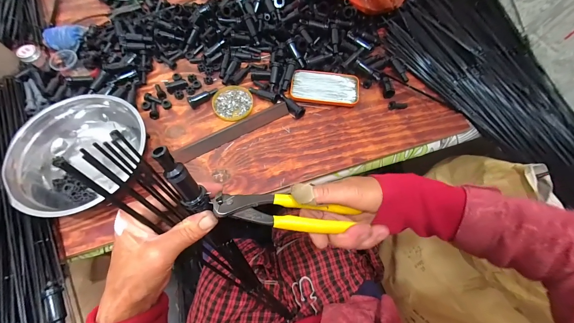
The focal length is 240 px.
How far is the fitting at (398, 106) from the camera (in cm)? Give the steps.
Edge pixels: (388, 106), (407, 104)
Actual size across the line of sight ≈ 4.2 cm
Size in pixels = √((407 - 388)² + (106 - 104)²) = 19 px
Distance = focal length · actual size / size in pixels = 240 · 4.2 / 19 = 53.1 cm
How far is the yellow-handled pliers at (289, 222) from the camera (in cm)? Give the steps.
Edge pixels: (214, 197), (354, 225)
Actual size across the line of sight ≈ 14.8 cm
Size in pixels = √((354 - 214)² + (225 - 197)²) = 143 px
Distance = focal length · actual size / size in pixels = 240 · 14.8 / 143 = 24.8 cm
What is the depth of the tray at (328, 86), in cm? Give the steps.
Edge pixels: (290, 84), (358, 91)
Actual size across the line of sight ≈ 14.8 cm
Size in pixels = √((358 - 290)² + (91 - 84)²) = 68 px
Distance = focal length · actual size / size in pixels = 240 · 14.8 / 68 = 52.2 cm
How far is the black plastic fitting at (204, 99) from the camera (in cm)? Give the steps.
Edge pixels: (188, 102), (217, 90)
Actual size across the line of sight ≈ 6.8 cm
Size in pixels = √((217 - 188)² + (102 - 90)²) = 31 px
Distance = focal length · actual size / size in pixels = 240 · 6.8 / 31 = 52.6 cm
